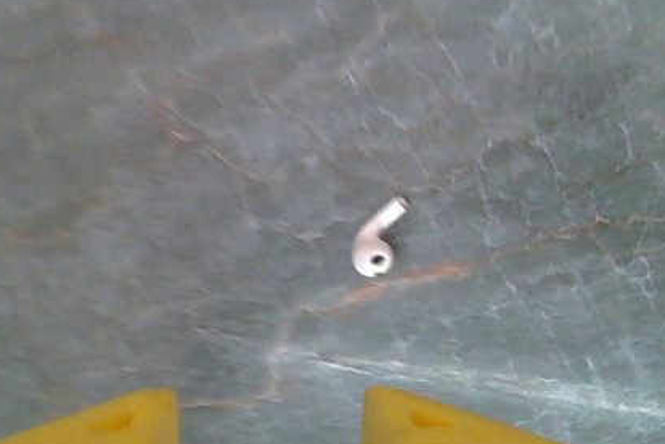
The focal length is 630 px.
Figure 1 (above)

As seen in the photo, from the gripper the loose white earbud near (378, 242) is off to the right.
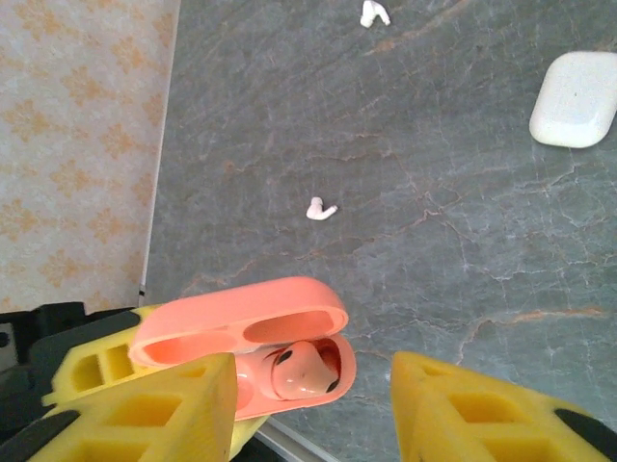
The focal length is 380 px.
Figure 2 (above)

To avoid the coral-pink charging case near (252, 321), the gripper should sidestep right.
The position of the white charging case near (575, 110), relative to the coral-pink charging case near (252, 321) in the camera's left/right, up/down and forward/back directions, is 182 mm right, 99 mm up and 139 mm forward.
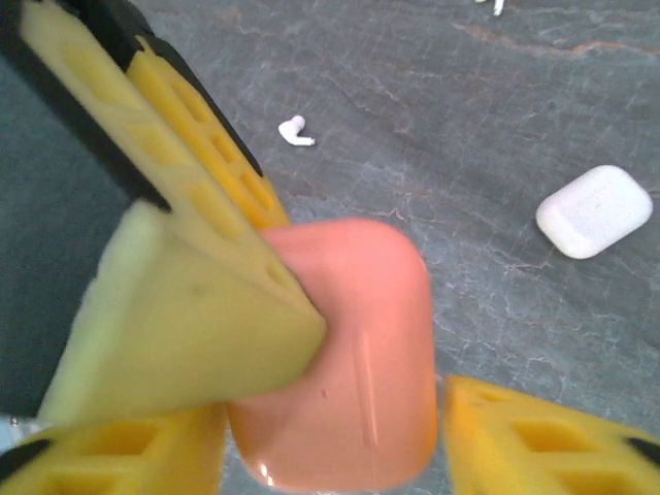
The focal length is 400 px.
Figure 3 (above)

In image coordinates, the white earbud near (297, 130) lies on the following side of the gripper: left.
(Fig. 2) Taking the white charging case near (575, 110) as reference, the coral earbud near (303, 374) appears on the left side in the photo.
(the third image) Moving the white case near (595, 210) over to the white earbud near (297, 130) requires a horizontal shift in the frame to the left.
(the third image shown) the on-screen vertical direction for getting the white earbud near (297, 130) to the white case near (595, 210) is down
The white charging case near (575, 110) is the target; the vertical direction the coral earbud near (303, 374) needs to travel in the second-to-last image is up.
